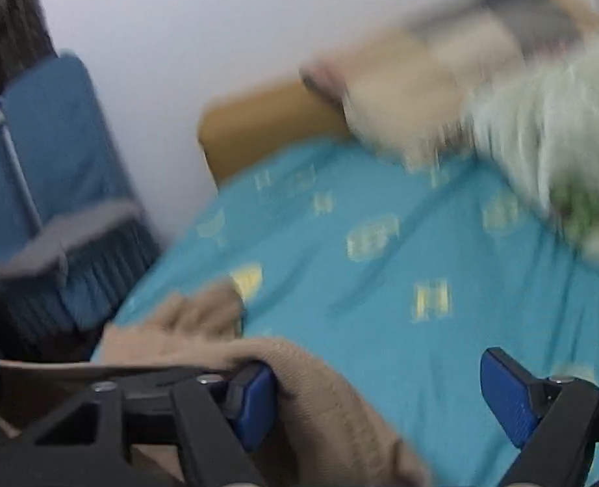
Say the depth of pixel x=373, y=385.
Somewhere near 15.5 inches.
depth from camera for pixel x=201, y=314
It's about 21.4 inches away.
the depth at pixel x=304, y=186?
36.4 inches.
Work out how far pixel x=21, y=312 is from pixel x=465, y=398.
The distance is about 47.4 inches.
Checking: how far is pixel x=21, y=312 from my camera right now?
That's 45.4 inches.
What's the camera depth reading for pixel x=465, y=398?
Pixel x=465, y=398 sits about 13.7 inches away.
Say which is more distant from the camera: pixel x=105, y=72 or pixel x=457, y=303.
Pixel x=105, y=72 is further.
Calculate the distance from pixel x=457, y=303 to pixel x=304, y=186.
20.2 inches or so.
